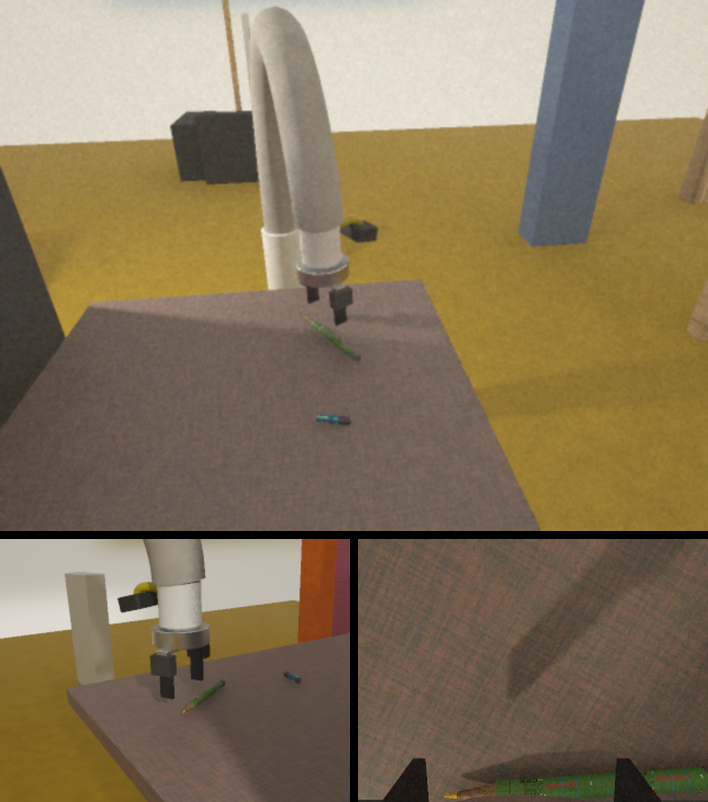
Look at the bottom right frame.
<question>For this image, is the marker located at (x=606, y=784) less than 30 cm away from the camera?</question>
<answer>yes</answer>
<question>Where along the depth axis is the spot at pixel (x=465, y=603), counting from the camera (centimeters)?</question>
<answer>about 13.8 cm</answer>
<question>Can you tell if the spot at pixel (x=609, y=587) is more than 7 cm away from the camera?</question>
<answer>yes</answer>
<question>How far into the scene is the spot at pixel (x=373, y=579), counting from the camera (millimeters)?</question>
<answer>about 133 mm</answer>
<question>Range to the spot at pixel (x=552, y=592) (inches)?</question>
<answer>about 5.5 in</answer>
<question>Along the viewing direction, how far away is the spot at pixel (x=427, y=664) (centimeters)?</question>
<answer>about 14.2 cm</answer>
